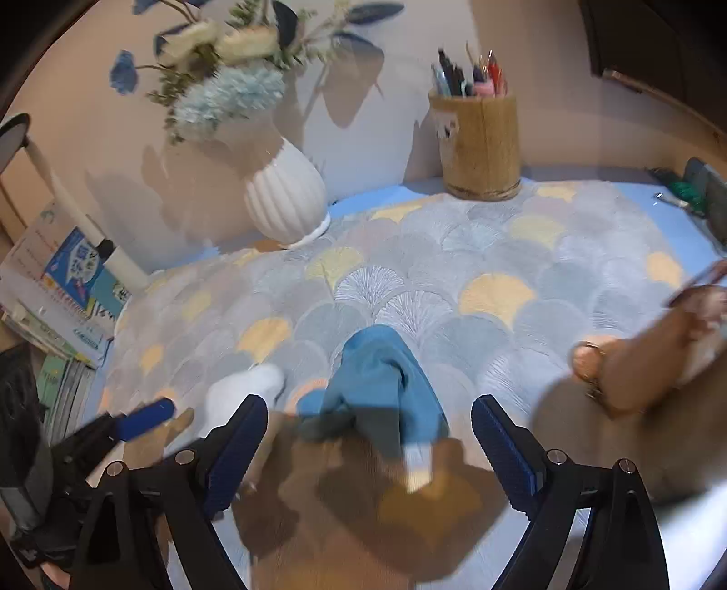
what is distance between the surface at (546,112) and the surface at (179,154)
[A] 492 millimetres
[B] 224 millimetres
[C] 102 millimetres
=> A
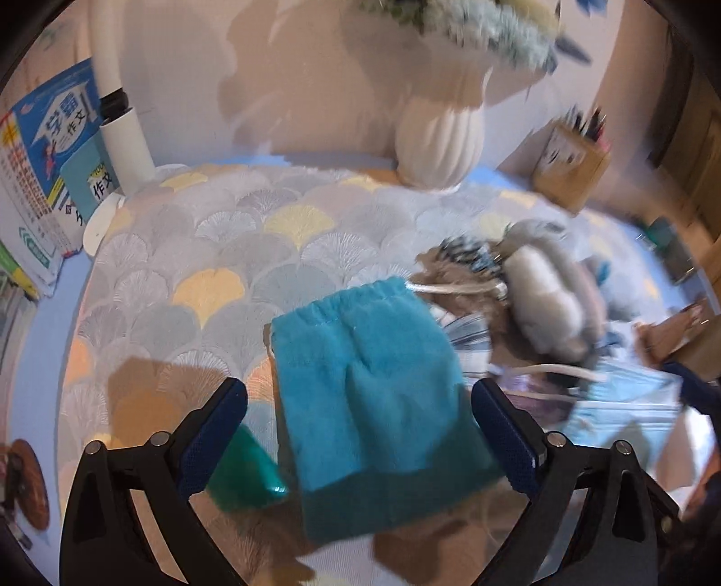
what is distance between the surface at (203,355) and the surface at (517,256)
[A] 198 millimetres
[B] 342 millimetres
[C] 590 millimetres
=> A
